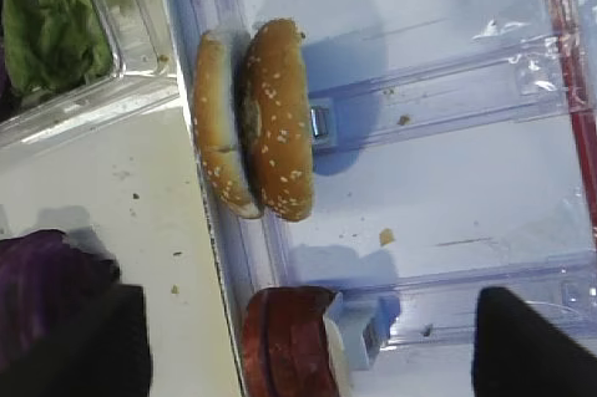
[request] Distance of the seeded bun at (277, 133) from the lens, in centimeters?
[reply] Somewhere near 24.4cm.
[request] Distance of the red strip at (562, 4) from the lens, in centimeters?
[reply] Somewhere near 28.7cm.
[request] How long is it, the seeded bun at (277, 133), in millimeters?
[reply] I make the seeded bun at (277, 133) about 86mm.
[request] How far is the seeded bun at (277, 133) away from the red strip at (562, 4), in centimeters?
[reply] They're about 15.2cm apart.
